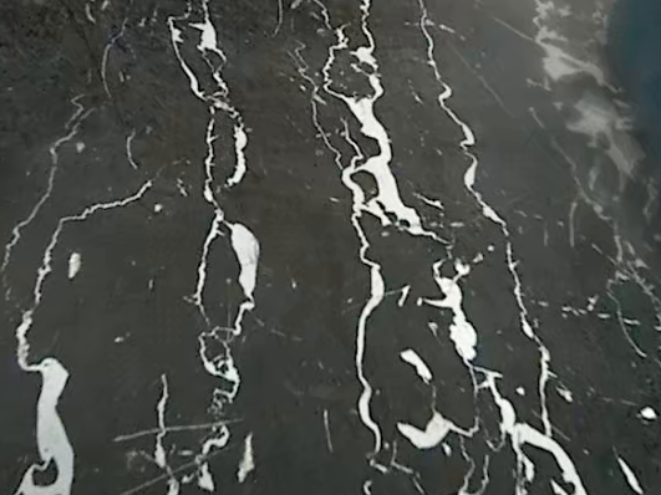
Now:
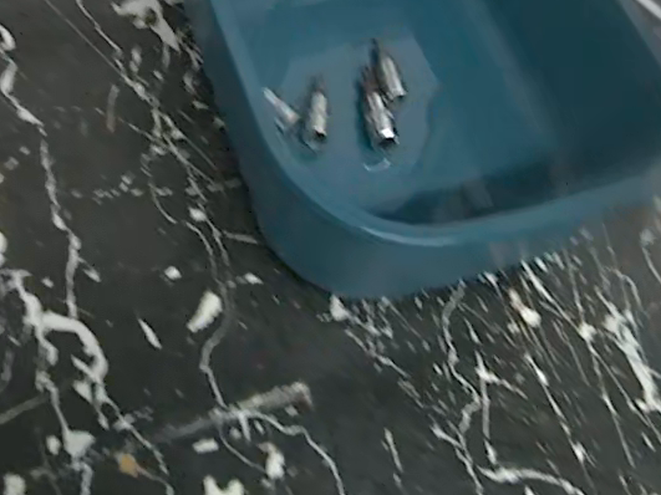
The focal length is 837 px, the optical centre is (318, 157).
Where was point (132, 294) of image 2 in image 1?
[608, 425]
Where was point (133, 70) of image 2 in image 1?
[590, 189]
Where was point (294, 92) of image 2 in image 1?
out of view
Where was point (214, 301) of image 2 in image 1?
out of view
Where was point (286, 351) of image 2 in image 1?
out of view
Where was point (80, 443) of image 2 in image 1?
out of view
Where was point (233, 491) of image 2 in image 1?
out of view
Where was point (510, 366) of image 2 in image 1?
out of view
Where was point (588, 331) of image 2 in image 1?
out of view
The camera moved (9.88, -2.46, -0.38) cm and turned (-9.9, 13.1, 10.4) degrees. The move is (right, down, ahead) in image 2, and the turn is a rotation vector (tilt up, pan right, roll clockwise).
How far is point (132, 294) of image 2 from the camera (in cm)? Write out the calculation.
Match in image 1: (608, 425)
Lens distortion: small, but non-square pixels can throw off triangulation
Depth ≈ 28.3 cm
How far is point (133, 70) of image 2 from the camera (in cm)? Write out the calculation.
Match in image 1: (590, 189)
Lens distortion: small
Corrected for the turn = (590, 189) rotated by (9.9, -13.1, -10.4) degrees = (381, 14)
Shift in x = 381 - 133 = 248 px
Pixels from centre = 381 - 318 = 63 px
Depth = (focal length · move right - pixels from centre · move ahead) / shift = (837 · 9.88 - 63 · (-0.38)) / 248 = (8269.56 - (-23.94)) / 248 = 8293.5 / 248 = 33.4 cm
